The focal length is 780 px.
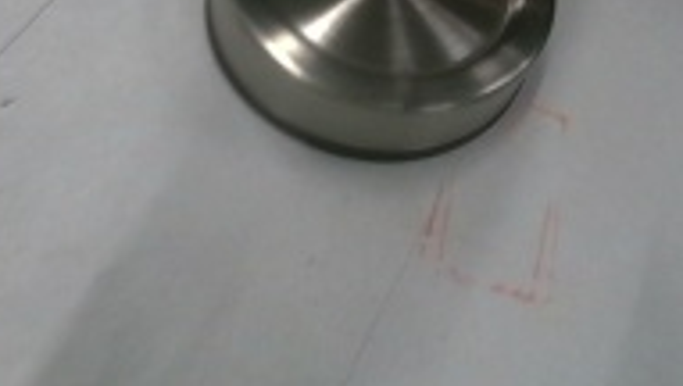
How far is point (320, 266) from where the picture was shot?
147 millimetres

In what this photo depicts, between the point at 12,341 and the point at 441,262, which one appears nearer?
the point at 12,341

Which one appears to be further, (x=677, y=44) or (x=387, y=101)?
(x=677, y=44)

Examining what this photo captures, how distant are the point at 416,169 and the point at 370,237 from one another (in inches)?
0.72

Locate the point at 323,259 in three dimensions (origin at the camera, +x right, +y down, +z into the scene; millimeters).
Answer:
(-4, 12, 148)

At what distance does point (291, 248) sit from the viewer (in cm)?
14.7

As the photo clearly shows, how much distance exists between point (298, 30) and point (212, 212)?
38mm

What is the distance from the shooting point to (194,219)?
14.6 centimetres

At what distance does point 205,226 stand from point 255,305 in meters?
0.02

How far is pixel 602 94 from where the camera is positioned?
17.5 centimetres

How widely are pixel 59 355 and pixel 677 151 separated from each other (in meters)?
0.13

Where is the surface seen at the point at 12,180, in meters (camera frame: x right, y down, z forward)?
(-0.061, -0.002, 0.142)

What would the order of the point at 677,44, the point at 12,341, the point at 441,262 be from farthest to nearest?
1. the point at 677,44
2. the point at 441,262
3. the point at 12,341

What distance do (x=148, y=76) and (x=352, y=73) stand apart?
43 millimetres

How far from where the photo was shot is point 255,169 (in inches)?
6.00

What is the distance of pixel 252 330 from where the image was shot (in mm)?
140

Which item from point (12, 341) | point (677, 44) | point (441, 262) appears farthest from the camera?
point (677, 44)

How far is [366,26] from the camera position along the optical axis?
0.15 metres

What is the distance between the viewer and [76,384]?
5.17 inches

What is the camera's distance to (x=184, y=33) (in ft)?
0.53

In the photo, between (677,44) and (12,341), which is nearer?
(12,341)

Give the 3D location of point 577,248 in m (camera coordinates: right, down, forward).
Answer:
(0.047, 0.011, 0.159)
